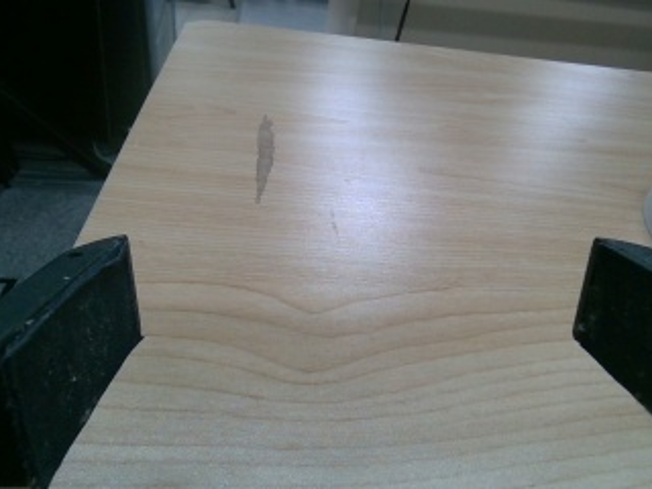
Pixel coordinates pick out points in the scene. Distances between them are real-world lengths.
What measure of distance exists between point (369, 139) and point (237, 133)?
0.080 meters

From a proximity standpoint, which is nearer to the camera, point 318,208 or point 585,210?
point 318,208

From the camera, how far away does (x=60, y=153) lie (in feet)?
4.316

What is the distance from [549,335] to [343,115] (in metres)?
0.187

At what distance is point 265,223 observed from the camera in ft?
0.646

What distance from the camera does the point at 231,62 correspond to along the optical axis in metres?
0.337

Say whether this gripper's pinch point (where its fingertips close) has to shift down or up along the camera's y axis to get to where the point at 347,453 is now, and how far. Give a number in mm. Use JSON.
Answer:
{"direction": "down", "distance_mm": 57}

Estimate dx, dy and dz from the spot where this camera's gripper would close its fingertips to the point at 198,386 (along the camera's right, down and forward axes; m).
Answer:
(-0.045, 0.041, 0.021)

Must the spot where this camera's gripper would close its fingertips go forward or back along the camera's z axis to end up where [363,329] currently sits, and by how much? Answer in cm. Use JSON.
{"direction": "forward", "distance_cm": 4.8}

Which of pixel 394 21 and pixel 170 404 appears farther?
pixel 394 21

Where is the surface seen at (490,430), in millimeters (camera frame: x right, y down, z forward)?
(50, 57, 136)

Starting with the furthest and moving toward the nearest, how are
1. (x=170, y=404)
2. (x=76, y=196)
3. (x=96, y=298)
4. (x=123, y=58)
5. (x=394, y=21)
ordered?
(x=394, y=21), (x=76, y=196), (x=123, y=58), (x=170, y=404), (x=96, y=298)

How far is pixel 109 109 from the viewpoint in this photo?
1.232 metres

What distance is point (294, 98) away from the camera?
0.303 m

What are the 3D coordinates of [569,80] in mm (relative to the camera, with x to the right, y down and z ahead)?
(228, -154, 421)

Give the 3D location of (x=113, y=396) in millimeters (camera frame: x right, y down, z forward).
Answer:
(-62, 44, 126)

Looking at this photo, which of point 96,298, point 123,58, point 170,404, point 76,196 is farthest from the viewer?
point 76,196

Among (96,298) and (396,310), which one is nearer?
(96,298)

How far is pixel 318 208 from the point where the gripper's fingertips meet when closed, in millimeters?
101

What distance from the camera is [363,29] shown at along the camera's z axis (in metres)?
1.416

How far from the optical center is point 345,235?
198 millimetres

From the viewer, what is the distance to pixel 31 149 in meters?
1.287

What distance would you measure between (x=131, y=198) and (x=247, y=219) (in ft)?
0.176

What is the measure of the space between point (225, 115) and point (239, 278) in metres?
0.140

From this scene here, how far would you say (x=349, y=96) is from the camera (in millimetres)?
318

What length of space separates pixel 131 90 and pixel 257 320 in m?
1.343

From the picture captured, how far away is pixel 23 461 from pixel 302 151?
0.210 m
